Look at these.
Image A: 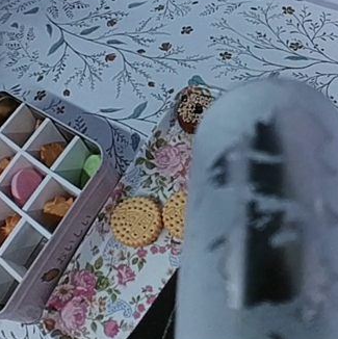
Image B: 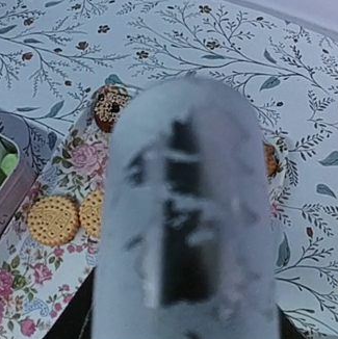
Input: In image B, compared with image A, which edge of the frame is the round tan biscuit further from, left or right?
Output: Right
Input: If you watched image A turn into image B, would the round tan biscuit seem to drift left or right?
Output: Left
